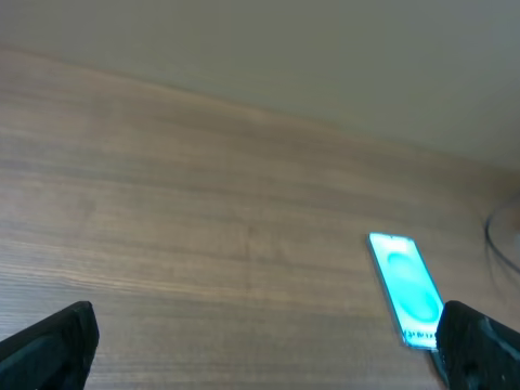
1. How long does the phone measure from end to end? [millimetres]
Around 146 mm long.
